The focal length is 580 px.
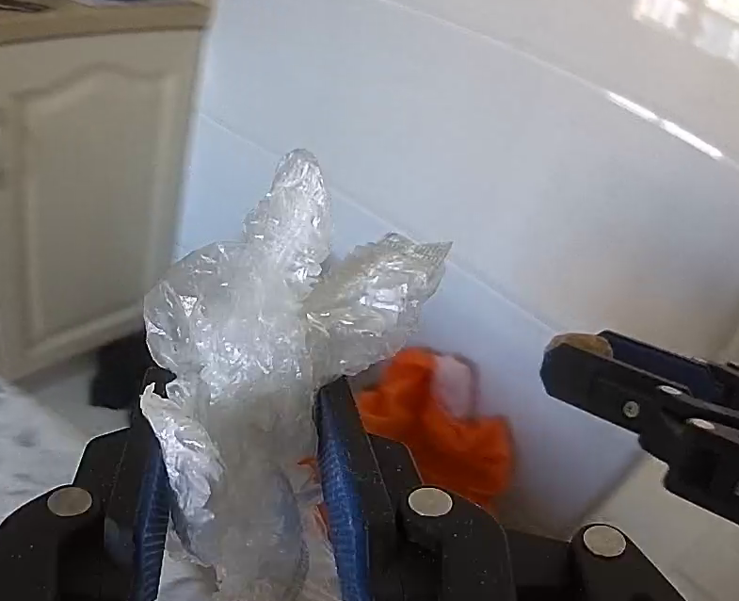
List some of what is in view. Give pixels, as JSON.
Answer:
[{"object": "crumpled clear plastic wrapper", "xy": [280, 337]}]

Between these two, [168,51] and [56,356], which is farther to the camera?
[56,356]

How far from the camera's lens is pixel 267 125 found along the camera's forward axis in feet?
2.973

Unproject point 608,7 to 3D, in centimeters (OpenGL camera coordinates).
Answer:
(28.8, 31.6, -56.9)

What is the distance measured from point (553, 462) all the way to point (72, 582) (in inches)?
32.90

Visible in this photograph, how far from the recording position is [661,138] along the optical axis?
1.941ft

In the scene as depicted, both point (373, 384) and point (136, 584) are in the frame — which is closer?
point (136, 584)

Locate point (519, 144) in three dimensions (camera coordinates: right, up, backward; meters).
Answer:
(0.190, 0.185, -0.693)

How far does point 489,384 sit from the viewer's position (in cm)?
83.7

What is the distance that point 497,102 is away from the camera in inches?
27.12

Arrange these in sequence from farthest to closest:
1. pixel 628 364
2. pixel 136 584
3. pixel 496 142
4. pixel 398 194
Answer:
pixel 398 194
pixel 496 142
pixel 628 364
pixel 136 584

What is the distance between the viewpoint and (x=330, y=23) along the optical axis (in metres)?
0.773

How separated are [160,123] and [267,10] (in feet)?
0.920

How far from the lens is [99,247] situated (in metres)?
0.981

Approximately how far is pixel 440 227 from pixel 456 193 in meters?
0.055

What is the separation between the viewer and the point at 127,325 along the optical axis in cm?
117.5

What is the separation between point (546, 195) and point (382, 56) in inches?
11.29

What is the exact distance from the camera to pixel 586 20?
589 millimetres
